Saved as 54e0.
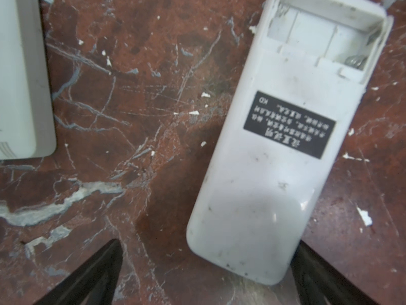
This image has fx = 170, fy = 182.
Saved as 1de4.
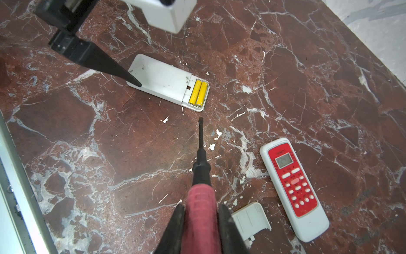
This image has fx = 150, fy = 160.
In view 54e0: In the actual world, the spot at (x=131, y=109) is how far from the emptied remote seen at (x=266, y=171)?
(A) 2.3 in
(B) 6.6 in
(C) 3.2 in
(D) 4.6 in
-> (C) 3.2 in
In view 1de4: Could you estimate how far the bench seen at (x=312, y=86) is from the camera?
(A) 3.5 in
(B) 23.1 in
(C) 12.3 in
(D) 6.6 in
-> (C) 12.3 in
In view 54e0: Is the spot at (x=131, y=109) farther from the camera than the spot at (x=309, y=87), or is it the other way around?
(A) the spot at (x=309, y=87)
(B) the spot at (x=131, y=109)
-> (B) the spot at (x=131, y=109)
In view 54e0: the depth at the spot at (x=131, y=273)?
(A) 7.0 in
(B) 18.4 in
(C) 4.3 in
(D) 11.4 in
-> (C) 4.3 in
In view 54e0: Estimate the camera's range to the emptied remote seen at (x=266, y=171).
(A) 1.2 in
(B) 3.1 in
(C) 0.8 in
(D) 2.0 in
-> (B) 3.1 in
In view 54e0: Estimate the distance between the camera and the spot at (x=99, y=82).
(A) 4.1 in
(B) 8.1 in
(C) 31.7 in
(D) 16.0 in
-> (A) 4.1 in
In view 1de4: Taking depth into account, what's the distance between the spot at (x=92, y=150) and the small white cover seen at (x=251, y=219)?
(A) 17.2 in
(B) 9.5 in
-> (B) 9.5 in
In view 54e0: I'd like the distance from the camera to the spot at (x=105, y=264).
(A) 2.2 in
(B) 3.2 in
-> (B) 3.2 in
